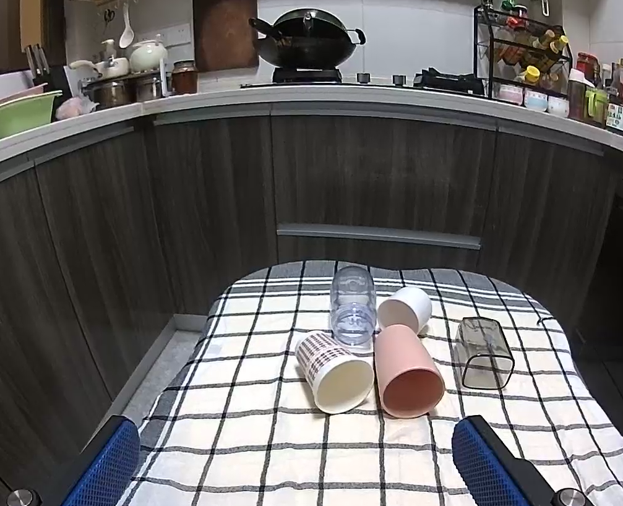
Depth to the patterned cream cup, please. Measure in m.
around 0.396 meters
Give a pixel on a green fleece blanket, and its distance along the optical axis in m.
No green fleece blanket in view, so I can't say.
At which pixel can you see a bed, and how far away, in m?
I can't answer that: there isn't a bed in the photo.
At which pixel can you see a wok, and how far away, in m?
(307, 40), 1.010 meters
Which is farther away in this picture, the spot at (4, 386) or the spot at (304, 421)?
the spot at (4, 386)
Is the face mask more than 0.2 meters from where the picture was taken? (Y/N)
I don't see the face mask anywhere in the frame.
